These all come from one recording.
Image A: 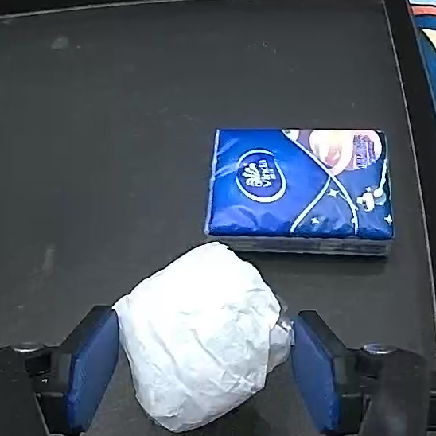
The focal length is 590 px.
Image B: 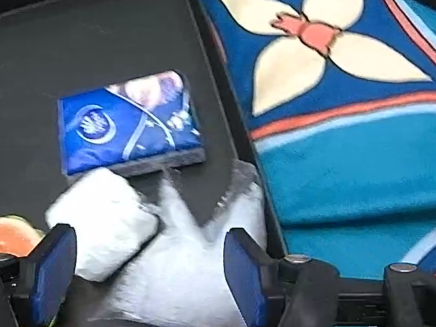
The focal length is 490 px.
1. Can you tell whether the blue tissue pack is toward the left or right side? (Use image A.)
Right.
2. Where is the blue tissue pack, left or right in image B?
Left.
